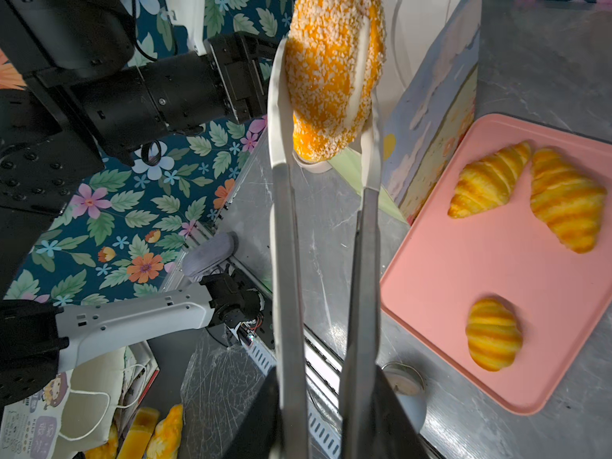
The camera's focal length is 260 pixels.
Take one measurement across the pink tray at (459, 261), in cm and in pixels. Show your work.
True size ≈ 38.3 cm
Opposite edges: (449, 362), (588, 138)
Apparent size = √((588 - 449)² + (362 - 138)²) = 264 px
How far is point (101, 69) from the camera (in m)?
0.192
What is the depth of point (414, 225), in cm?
48.4
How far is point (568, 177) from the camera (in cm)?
36.7
